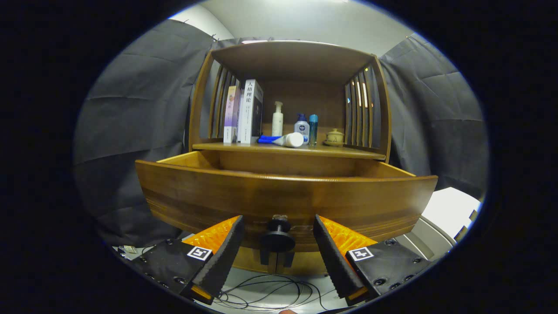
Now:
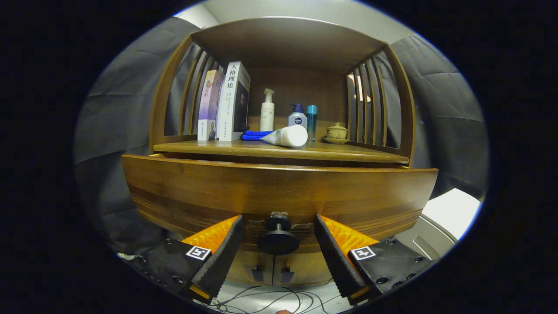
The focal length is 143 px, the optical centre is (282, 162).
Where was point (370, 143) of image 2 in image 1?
[361, 145]
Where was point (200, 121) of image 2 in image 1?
[226, 127]
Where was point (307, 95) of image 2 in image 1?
[310, 104]
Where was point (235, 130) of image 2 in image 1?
[253, 135]
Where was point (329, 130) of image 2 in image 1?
[328, 135]
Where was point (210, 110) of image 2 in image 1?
[233, 119]
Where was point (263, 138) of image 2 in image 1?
[274, 142]
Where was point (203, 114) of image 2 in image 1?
[228, 122]
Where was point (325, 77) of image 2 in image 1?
[326, 88]
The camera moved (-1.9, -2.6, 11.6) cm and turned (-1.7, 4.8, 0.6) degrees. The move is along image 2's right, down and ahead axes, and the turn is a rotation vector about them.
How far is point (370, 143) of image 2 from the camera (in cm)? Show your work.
Same point in image 1: (361, 145)
Lens distortion: too large to triangulate
Depth by eye: about 37.6 cm
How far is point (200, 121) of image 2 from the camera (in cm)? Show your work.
Same point in image 1: (226, 127)
Lens distortion: too large to triangulate
Depth by eye: about 32.0 cm
